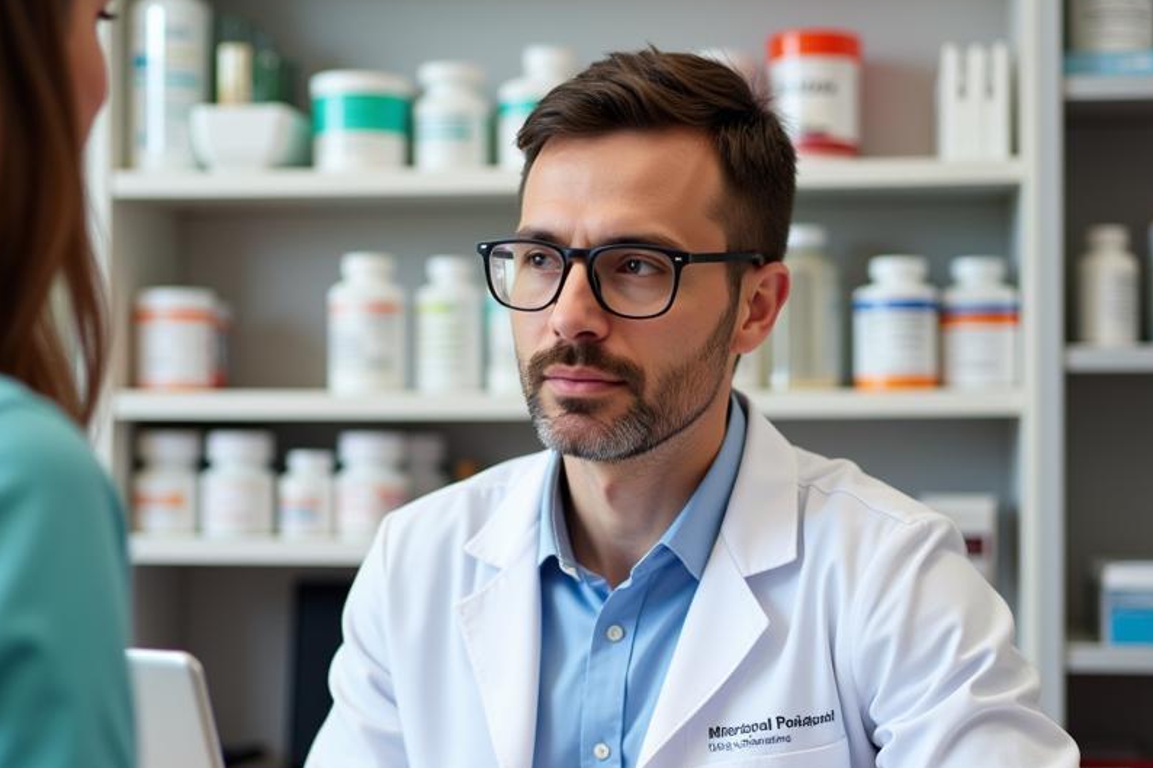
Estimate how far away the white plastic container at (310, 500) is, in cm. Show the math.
Opposite edges: (307, 449), (306, 540)
Real size ~ 13.0 cm
Size in pixels = sqrt((307 - 306)**2 + (540 - 449)**2) = 91 px
Focal length ~ 1730 px
Depth = focal length * real size / size in pixels = 1730 * 13.0 / 91 = 247.1 cm
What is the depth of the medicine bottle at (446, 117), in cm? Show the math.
Opposite edges: (451, 60), (451, 173)
Real size ~ 15.6 cm
Size in pixels = 173 - 60 = 113 px
Depth = focal length * real size / size in pixels = 1730 * 15.6 / 113 = 238.8 cm
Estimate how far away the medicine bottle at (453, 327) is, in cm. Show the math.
Opposite edges: (448, 256), (448, 397)
Real size ~ 19.6 cm
Size in pixels = 397 - 256 = 141 px
Depth = focal length * real size / size in pixels = 1730 * 19.6 / 141 = 240.5 cm
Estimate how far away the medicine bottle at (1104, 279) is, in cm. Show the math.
Opposite edges: (1108, 223), (1108, 349)
Real size ~ 16.6 cm
Size in pixels = 349 - 223 = 126 px
Depth = focal length * real size / size in pixels = 1730 * 16.6 / 126 = 227.9 cm
